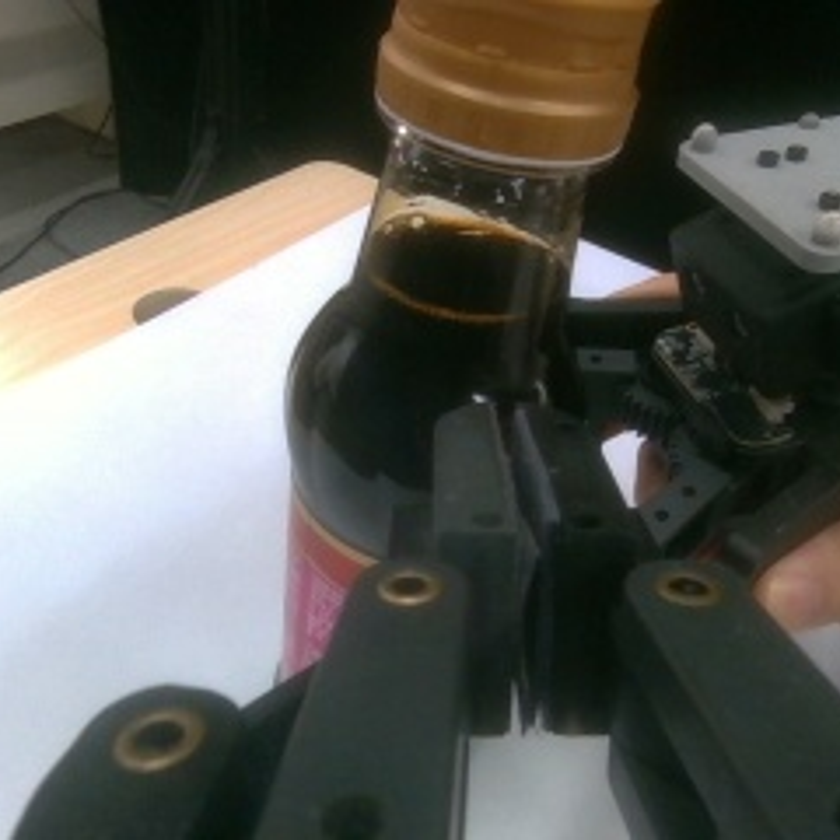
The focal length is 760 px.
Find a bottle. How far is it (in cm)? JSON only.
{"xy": [505, 89], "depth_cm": 10.4}
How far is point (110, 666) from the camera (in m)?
0.27
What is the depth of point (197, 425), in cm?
36.6
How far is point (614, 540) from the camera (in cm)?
7.8
